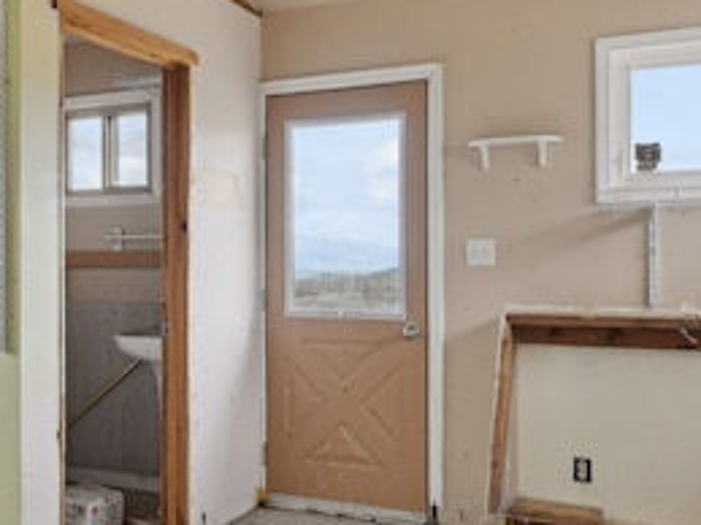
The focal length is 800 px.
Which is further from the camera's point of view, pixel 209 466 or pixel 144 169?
pixel 144 169

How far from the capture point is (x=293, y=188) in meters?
4.07

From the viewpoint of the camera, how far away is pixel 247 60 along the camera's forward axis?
398 cm

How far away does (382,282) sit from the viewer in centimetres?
391

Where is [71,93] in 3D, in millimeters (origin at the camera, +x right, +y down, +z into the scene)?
(-1609, -962, 4494)

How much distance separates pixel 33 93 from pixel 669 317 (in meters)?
2.59

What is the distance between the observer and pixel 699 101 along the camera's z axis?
355cm

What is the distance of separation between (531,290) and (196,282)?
1.49 metres

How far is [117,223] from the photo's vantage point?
4.39 m

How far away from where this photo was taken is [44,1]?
2.58 meters

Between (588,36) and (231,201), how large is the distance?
1.73m

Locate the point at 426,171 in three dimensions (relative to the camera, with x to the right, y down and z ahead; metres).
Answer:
(0.34, -0.42, 3.84)

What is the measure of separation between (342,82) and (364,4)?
39cm

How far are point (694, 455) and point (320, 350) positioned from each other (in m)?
1.69

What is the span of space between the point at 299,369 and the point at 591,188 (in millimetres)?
1601

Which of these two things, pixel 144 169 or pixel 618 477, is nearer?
pixel 618 477

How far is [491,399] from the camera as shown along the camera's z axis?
12.2ft

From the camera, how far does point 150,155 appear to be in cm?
437

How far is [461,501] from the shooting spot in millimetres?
3752

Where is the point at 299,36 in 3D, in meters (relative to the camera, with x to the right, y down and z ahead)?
(-0.28, -1.12, 4.07)
